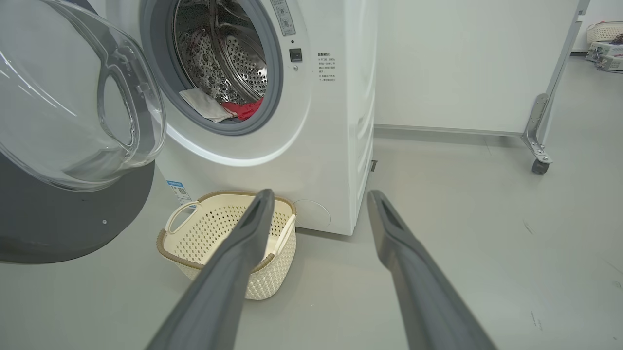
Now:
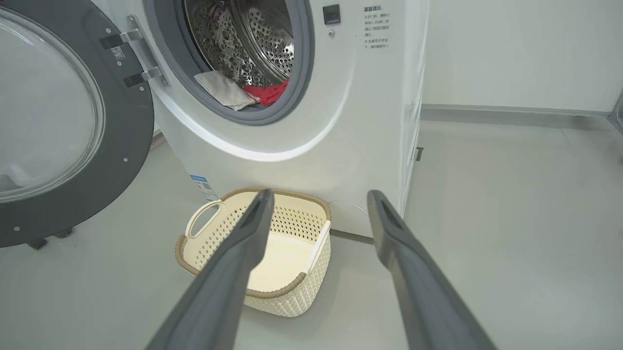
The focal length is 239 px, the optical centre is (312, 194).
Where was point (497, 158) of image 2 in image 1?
[435, 170]
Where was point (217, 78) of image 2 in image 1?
[199, 95]
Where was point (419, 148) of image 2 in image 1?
[374, 160]
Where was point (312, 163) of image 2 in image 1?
[280, 168]
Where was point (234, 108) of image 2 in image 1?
[214, 120]
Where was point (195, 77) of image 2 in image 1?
[180, 93]
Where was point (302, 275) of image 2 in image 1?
[269, 258]
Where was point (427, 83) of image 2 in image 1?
[381, 106]
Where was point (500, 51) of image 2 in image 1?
[437, 83]
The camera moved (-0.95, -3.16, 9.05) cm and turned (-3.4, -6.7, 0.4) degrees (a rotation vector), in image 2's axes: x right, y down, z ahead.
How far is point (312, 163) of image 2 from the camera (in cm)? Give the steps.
Match in image 1: (280, 168)
Lens distortion: small
Corrected for the turn = (280, 168) rotated by (3.4, 6.7, -0.4) degrees = (308, 154)
Disparity in y = 154 - 163 = -9 px, too small to triangulate
Depth ≈ 45.7 cm
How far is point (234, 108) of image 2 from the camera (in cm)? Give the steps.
Match in image 1: (214, 120)
Lens distortion: small
Corrected for the turn = (214, 120) rotated by (3.4, 6.7, -0.4) degrees = (243, 108)
Disparity in x = 243 - 234 = 9 px, too small to triangulate
Depth ≈ 49.3 cm
